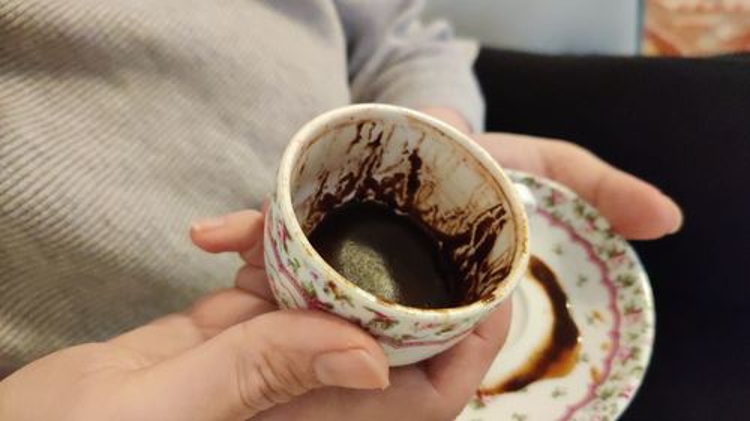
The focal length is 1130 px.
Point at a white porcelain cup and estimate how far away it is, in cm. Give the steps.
Pixel: (411, 189)
Edges: (282, 165), (519, 279)
Size in pixels = √((519 - 282)² + (279 - 165)²) = 263 px
Real size ≈ 6.2 cm
Distance = focal length · real size / size in pixels = 1130 · 6.2 / 263 = 26.6 cm
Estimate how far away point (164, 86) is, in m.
0.32
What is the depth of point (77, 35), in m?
0.29
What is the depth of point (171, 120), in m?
0.32
